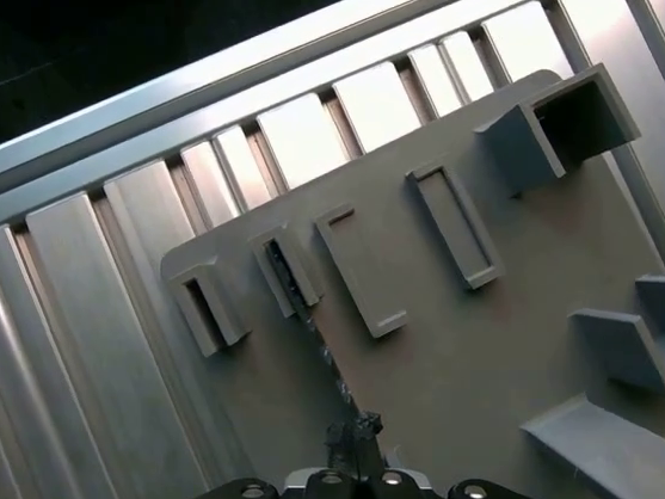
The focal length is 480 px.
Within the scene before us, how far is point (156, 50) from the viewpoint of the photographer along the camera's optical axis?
1020mm

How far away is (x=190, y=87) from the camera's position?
0.218 metres

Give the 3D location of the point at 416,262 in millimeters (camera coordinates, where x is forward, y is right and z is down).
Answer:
(216, 38, 6)

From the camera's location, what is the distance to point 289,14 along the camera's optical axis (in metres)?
1.036

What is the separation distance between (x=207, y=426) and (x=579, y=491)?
0.562 feet

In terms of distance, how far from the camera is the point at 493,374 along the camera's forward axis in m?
0.216

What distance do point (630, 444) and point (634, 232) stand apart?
9.9cm

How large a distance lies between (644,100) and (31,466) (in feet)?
1.101

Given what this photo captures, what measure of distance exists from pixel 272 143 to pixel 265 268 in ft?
0.211

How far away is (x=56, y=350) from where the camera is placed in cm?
21.2

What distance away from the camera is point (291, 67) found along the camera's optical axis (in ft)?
0.734

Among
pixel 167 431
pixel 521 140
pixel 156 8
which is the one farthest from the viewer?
pixel 156 8

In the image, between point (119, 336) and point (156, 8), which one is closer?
point (119, 336)

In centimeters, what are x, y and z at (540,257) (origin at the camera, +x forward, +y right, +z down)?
(21.9, 9.5, 0.4)

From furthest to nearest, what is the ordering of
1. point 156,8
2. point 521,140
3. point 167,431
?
point 156,8
point 167,431
point 521,140

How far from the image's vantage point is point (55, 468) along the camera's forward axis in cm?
21.1

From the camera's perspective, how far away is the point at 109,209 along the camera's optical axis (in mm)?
218

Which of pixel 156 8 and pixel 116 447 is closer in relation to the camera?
pixel 116 447

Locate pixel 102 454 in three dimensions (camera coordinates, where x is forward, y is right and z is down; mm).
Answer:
(212, -105, 93)

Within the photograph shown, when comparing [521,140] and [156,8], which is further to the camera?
[156,8]

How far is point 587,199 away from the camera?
0.221 m

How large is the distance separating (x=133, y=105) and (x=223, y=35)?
3.015ft

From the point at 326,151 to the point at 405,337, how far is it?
3.66 inches
